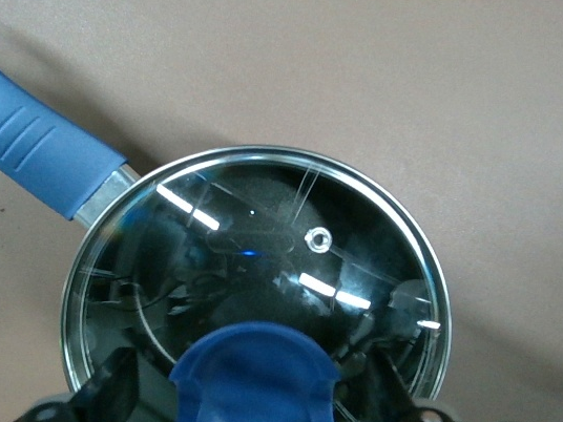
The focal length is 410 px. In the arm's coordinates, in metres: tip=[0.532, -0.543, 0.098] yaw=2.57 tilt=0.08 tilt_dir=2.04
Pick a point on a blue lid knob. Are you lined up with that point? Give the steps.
Blue lid knob: at (253, 392)
Where the gripper would land: (251, 375)
Offset right in the image ≈ 0.000 m
Offset up in the image ≈ 0.009 m (measured parallel to the ground, though from here the point appears below the landing spot)
Image right, in the arm's axes = (cos(yaw), sin(yaw)) = (cos(2.57), sin(2.57)) = (-0.841, 0.541)
Image up, in the arm's axes = (-sin(yaw), cos(yaw)) = (-0.541, -0.841)
Move = offset right × image right + offset up × image up = 0.000 × (-0.841, 0.541) + 0.009 × (-0.541, -0.841) = (-0.005, -0.008) m
New position = tip + move = (0.532, -0.543) + (-0.005, -0.008) = (0.527, -0.551) m
Distance to move = √((-0.005)² + (-0.008)²) = 0.009 m
Lined up (within 0.02 m)? 0.009 < 0.02, so yes
